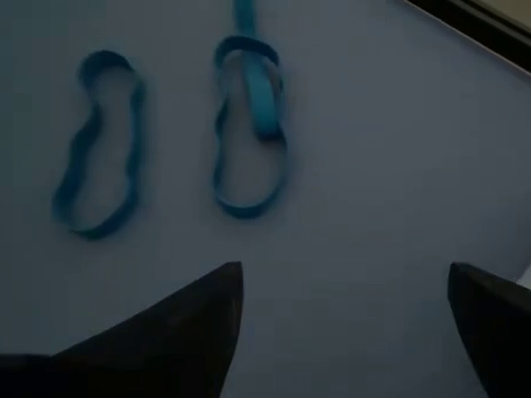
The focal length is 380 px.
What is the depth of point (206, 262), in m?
0.237
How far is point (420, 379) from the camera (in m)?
0.212
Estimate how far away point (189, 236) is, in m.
0.244
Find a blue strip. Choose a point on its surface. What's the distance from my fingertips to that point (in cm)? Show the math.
Where the fingertips would meet: at (350, 276), depth ≈ 10.9 cm
Blue strip: at (103, 62), depth ≈ 29.7 cm
Forward = object depth - fingertip depth = 29.7 - 10.9 = 18.8 cm
Right of the fingertips ≈ -17.7 cm
Down from the fingertips ≈ -13.6 cm
Total distance = √(forward² + right² + down²) = √(18.8² + (-17.7)² + (-13.6)²) = 29.2 cm
